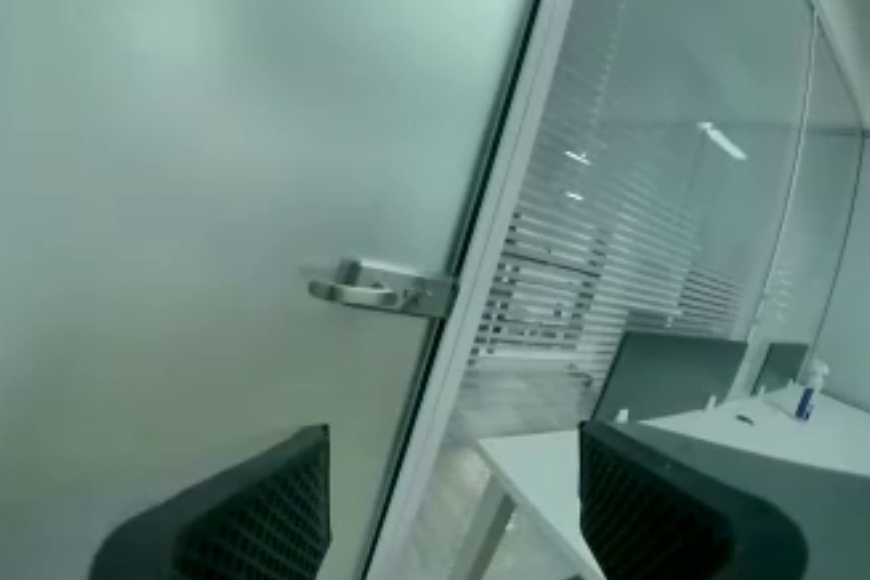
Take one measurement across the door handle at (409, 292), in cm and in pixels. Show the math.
Actual span ≈ 18.4 cm
Edge pixels: (333, 279), (453, 301)
Span in the image = √((453 - 333)² + (301 - 279)²) = 122 px
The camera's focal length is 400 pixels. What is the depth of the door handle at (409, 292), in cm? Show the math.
Depth = focal length · actual span / span in the image = 400 · 18.4 / 122 = 60.3 cm
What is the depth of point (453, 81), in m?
0.566
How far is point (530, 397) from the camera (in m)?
0.743
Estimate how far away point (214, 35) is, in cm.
40.6
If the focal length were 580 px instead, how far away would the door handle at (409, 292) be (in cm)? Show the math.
Depth = focal length · actual span / span in the image = 580 · 18.4 / 122 = 87.5 cm
